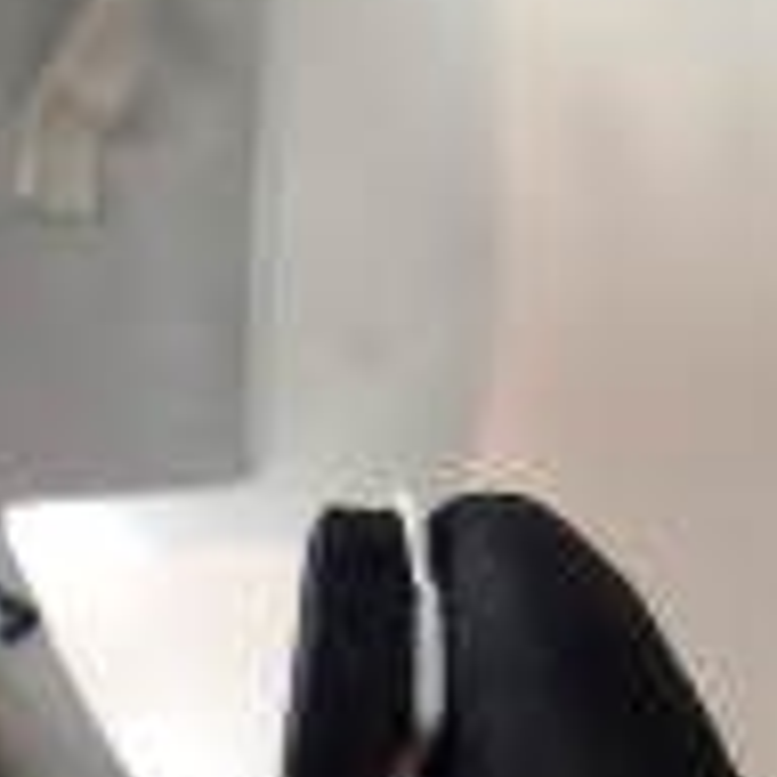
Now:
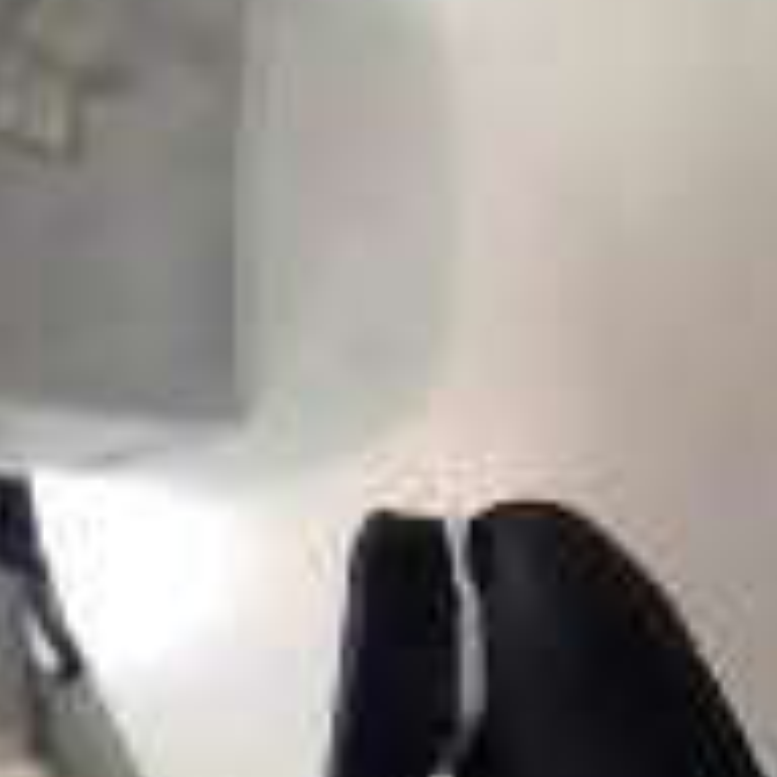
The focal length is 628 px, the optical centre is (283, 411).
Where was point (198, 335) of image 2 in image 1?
[200, 396]
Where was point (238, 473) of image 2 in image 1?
[220, 511]
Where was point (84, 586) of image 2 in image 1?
[46, 574]
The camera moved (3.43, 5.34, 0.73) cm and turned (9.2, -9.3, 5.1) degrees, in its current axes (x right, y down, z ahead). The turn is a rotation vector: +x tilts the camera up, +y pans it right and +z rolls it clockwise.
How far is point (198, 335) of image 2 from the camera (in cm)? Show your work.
Same point in image 1: (200, 396)
Lens distortion: small
Corrected for the turn = (200, 396) rotated by (-9.2, 9.3, -5.1) degrees = (306, 500)
Disparity in y = 500 - 335 = 165 px
Pixels from centre = 500 - 411 = 89 px
Depth = (focal length × move down - pixels from centre × move ahead) / disparity = (628 × 5.34 - 89 × 0.73) / 165 = (3353.52 - 64.97) / 165 = 3288.55 / 165 = 19.9 cm
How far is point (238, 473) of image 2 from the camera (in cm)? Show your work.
Same point in image 1: (220, 511)
Lens distortion: small
Corrected for the turn = (220, 511) rotated by (-9.2, 9.3, -5.1) degrees = (336, 619)
Disparity in y = 619 - 473 = 146 px
Pixels from centre = 619 - 411 = 208 px
Depth = (focal length × move down - pixels from centre × move ahead) / disparity = (628 × 5.34 - 208 × 0.73) / 146 = (3353.52 - 151.84) / 146 = 3201.68 / 146 = 21.9 cm
